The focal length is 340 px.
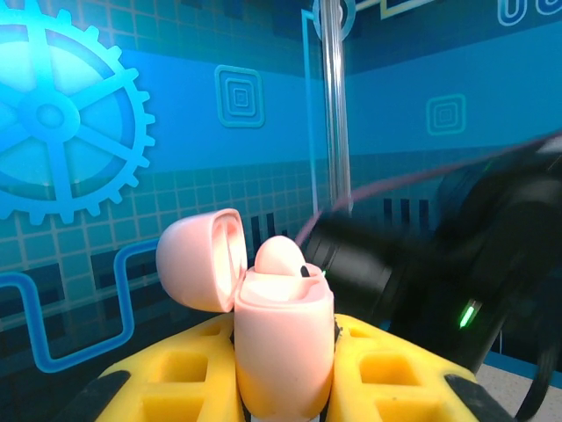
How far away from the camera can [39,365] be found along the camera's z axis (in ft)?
1.496

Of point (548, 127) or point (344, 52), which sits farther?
point (344, 52)

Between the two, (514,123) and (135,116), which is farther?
(514,123)

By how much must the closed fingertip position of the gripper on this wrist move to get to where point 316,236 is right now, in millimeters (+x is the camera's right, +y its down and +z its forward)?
(21, -19, 117)

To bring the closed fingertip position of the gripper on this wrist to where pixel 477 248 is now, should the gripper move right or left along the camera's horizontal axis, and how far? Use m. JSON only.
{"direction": "right", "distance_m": 0.099}

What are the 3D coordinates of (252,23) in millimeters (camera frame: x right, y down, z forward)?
(-57, -376, 682)

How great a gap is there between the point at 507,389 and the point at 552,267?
1.805 feet

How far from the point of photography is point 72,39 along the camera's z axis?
46.9 centimetres

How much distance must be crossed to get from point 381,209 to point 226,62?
1.556 feet

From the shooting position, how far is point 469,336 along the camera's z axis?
0.188 metres

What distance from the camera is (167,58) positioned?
1.856ft

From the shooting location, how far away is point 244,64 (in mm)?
675

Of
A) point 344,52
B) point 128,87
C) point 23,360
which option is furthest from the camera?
point 344,52

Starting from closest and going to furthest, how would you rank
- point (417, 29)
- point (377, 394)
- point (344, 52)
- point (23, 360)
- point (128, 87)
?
1. point (377, 394)
2. point (23, 360)
3. point (128, 87)
4. point (417, 29)
5. point (344, 52)

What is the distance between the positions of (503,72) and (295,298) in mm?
716

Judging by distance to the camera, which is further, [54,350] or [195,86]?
[195,86]

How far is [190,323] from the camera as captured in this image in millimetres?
617

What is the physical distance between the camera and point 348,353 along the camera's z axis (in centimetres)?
7.2

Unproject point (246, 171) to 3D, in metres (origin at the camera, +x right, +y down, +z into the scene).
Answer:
(-0.070, -0.078, 0.691)

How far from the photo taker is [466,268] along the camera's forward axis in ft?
0.589

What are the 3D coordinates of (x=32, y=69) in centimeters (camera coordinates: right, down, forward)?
(-32.3, -18.3, 44.0)

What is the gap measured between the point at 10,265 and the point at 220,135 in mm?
380

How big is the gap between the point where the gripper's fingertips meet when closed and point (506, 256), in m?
0.132

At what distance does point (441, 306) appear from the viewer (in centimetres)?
19.3

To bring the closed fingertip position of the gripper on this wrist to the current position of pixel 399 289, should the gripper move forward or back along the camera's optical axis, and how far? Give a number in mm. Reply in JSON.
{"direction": "forward", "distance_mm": 109}

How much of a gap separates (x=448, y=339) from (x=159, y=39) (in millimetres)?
585

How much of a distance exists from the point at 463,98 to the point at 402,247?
589 millimetres
